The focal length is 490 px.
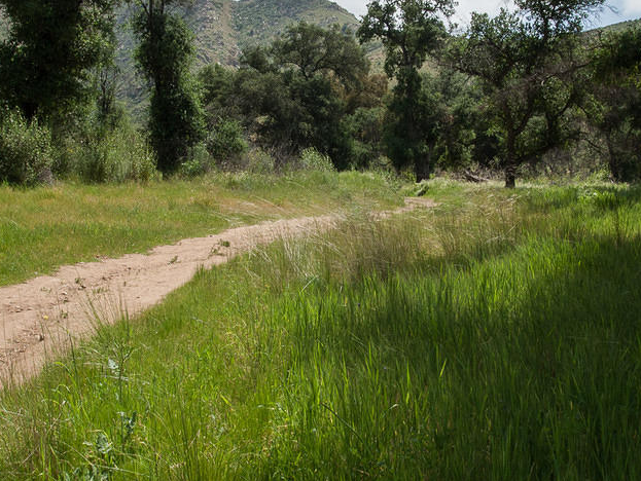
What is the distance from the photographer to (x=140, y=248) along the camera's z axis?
32.4 ft

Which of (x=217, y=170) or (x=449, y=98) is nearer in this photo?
(x=217, y=170)

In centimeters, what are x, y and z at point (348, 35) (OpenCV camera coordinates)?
(285, -2082, 4790)

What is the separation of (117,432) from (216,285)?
322cm

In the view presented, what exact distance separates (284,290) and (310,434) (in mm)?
2128

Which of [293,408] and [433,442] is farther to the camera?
[293,408]

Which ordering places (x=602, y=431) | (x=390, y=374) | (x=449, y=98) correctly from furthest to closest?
1. (x=449, y=98)
2. (x=390, y=374)
3. (x=602, y=431)

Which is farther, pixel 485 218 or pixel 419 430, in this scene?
pixel 485 218

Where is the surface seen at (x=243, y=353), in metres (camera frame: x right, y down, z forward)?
(-0.46, 0.67, 3.02)

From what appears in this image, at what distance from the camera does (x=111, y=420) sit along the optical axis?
2.61 m

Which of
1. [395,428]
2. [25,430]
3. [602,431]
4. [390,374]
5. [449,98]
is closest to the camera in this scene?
[602,431]

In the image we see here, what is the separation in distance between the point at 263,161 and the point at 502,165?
2841 centimetres

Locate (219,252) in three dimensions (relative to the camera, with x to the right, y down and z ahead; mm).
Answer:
(-1884, 198, 9263)

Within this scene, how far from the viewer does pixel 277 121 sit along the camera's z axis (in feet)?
147

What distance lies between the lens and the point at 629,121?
117 feet

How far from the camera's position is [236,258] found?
6.46 m

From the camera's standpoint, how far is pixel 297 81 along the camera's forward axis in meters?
44.9

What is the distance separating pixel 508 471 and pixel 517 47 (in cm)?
2712

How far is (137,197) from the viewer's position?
15086 millimetres

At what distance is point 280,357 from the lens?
2822 millimetres

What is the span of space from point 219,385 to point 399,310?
1171 millimetres

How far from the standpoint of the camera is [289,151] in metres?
42.5

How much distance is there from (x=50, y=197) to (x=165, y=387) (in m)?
12.5
